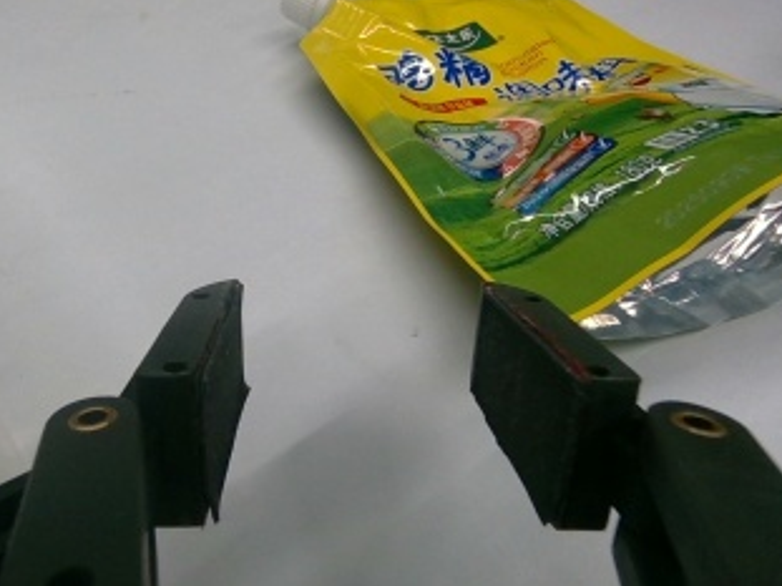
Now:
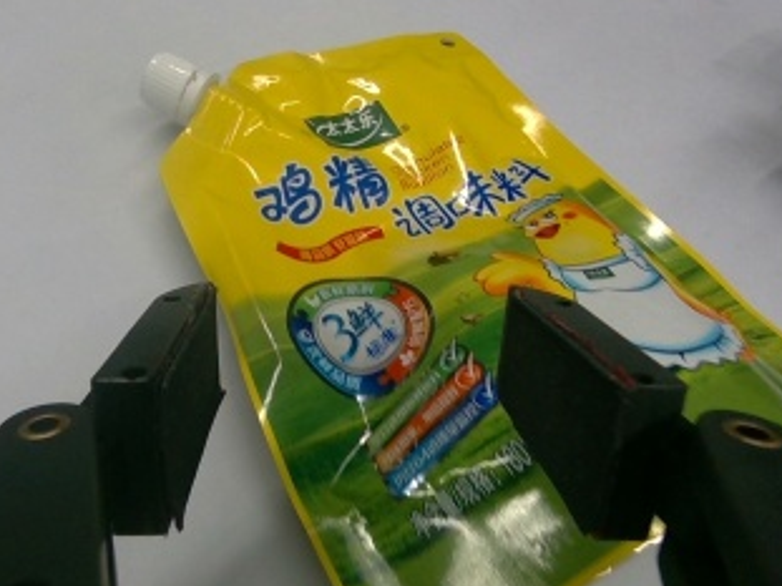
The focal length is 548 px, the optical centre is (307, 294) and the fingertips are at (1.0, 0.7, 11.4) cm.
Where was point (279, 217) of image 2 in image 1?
[399, 84]
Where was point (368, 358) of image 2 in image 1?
[485, 161]
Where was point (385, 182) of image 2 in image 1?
[487, 69]
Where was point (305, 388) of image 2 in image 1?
[435, 166]
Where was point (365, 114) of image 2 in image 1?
[465, 31]
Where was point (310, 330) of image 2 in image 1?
[434, 140]
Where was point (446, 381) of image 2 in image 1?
[561, 149]
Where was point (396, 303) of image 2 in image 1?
[506, 130]
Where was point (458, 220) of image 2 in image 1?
[554, 93]
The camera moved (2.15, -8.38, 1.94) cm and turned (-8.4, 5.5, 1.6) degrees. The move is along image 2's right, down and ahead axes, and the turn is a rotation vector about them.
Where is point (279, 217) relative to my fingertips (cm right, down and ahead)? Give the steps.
Same point in image 1: (399, 84)
Lens distortion: small
Without the rotation = (399, 84) rotated by (8.4, -5.5, -1.6) degrees = (343, -13)
Disparity in y = -13 − 217 = -230 px
Pixels from centre = -13 − 294 = -307 px
Depth = (focal length × move down − pixels from centre × move ahead) / disparity = (548 × (-8.38) − (-307) × 1.94) / (-230) = (-4592.24 − (-595.58)) / (-230) = -3996.66 / (-230) = 17.4 cm
Right of the camera = (x − centre x) × depth / focal length = (279 − 307) × 17.4 / 548 = -0.9 cm
Down from the camera = (y − centre y) × depth / focal length = (217 − 294) × 17.4 / 548 = -2.4 cm
From the fingertips = (right, down, depth) − fingertips = (-0.9, -2.4, 17.4) − (1.0, 0.7, 11.4) = (-1.9, -3.1, 6.0) cm
Would closing now pinch that exact spot? no
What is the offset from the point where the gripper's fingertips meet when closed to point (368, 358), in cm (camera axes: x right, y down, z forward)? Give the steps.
Same point in image 1: (485, 161)
Lens distortion: small
Without the rotation = (485, 161) rotated by (8.4, -5.5, -1.6) degrees = (430, 73)
Disparity in y = 73 − 358 = -285 px
Pixels from centre = 73 − 294 = -221 px
Depth = (focal length × move down − pixels from centre × move ahead) / disparity = (548 × (-8.38) − (-221) × 1.94) / (-285) = (-4592.24 − (-428.74)) / (-285) = -4163.5 / (-285) = 14.6 cm
Right of the camera = (x − centre x) × depth / focal length = (368 − 307) × 14.6 / 548 = 1.6 cm
Down from the camera = (y − centre y) × depth / focal length = (358 − 294) × 14.6 / 548 = 1.7 cm
From the fingertips = (right, down, depth) − fingertips = (1.6, 1.7, 14.6) − (1.0, 0.7, 11.4) = (0.6, 1.0, 3.2) cm
Would closing now pinch that exact spot? no
